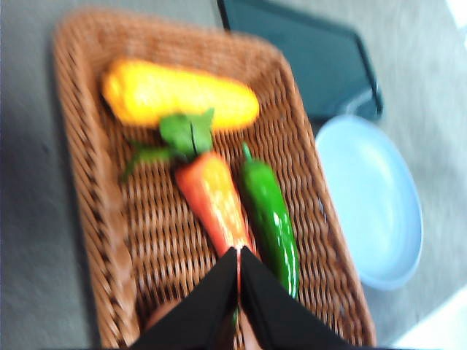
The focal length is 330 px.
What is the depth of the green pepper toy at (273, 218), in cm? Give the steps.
True size ≈ 3.2 cm
Edges: (253, 225), (288, 214)
Apparent size = √((288 − 253)² + (225 − 214)²) = 37 px
Depth = focal length × true size / apparent size = 330 × 3.2 / 37 = 28.5 cm
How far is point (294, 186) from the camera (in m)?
0.297
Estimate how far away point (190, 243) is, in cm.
25.8
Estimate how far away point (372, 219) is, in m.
0.414
